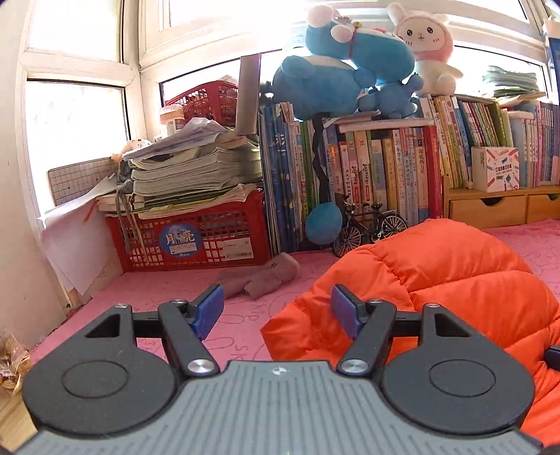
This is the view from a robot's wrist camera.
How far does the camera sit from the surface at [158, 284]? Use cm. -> That's 46.1 centimetres.
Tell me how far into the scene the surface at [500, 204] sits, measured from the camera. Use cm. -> I'd estimate 41.1 centimetres.
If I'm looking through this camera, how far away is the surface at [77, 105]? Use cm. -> About 44.2 centimetres from the camera.
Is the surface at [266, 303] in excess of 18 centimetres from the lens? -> Yes.
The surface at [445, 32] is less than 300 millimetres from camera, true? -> No.
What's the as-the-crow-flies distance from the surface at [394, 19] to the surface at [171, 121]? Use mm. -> 594 millimetres
